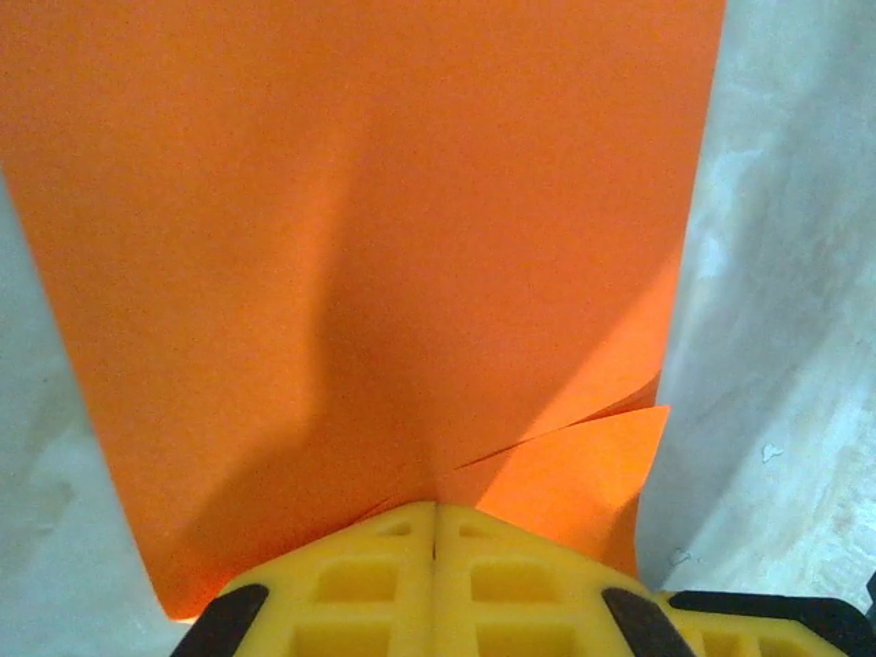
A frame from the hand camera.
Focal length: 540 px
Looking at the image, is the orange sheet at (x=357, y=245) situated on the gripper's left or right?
Left, as far as I can tell.
